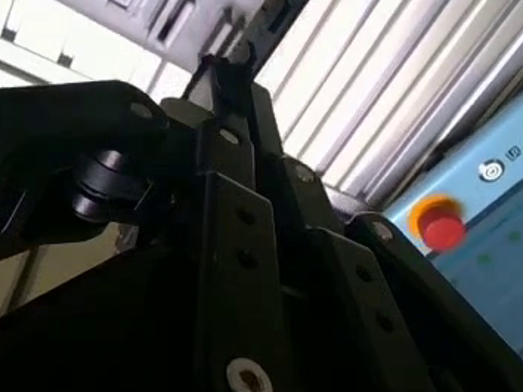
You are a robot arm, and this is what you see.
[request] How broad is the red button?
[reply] Looks like 29 millimeters.
